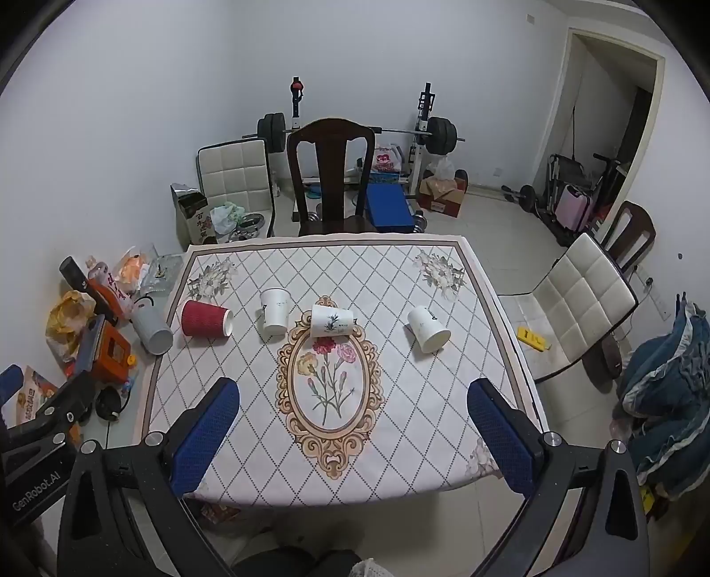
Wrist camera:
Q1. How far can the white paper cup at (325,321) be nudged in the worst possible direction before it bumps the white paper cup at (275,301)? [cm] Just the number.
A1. 5

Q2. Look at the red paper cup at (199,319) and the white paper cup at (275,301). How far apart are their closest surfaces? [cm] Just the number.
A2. 7

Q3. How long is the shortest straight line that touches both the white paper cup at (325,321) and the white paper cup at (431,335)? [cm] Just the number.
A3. 12

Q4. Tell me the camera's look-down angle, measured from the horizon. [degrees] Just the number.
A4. 49

